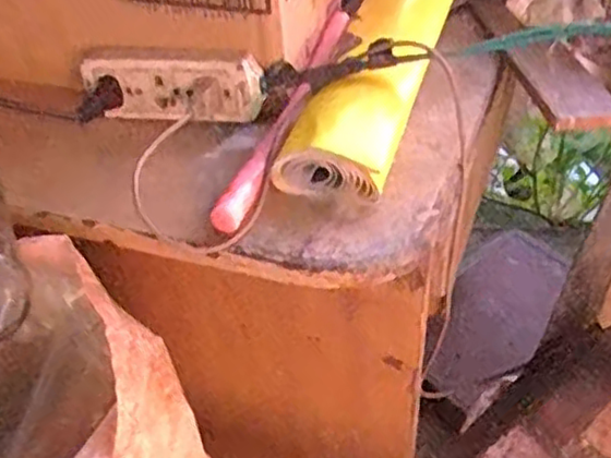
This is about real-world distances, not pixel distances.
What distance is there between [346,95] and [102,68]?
0.617ft

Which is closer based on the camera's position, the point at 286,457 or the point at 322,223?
the point at 322,223

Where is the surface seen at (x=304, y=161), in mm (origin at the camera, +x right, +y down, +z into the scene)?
(0, -43, 480)

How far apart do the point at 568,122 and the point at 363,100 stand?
16.8 cm

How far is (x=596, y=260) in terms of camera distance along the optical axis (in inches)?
27.51

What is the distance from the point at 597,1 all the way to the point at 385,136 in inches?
10.46

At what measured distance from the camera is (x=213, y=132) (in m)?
0.564

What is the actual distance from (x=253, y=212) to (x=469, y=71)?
0.827 ft

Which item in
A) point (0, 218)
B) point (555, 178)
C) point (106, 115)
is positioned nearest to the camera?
point (0, 218)

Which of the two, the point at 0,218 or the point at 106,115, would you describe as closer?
the point at 0,218

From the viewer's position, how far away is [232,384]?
679mm

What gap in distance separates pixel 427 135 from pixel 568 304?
28.1 cm

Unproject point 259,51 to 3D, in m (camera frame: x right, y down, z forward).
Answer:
(-0.033, -0.127, 0.539)

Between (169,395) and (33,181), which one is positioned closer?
(169,395)

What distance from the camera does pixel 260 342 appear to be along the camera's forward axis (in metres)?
0.651

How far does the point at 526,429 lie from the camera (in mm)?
662

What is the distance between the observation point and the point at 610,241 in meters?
0.691

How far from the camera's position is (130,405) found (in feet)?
1.211

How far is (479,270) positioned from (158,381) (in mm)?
1216

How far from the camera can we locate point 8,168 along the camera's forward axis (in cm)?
57.4

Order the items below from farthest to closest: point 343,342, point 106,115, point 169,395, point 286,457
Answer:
1. point 286,457
2. point 343,342
3. point 106,115
4. point 169,395

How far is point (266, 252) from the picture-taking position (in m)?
0.454

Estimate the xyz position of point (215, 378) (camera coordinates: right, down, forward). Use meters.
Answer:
(-0.084, 0.141, 0.678)
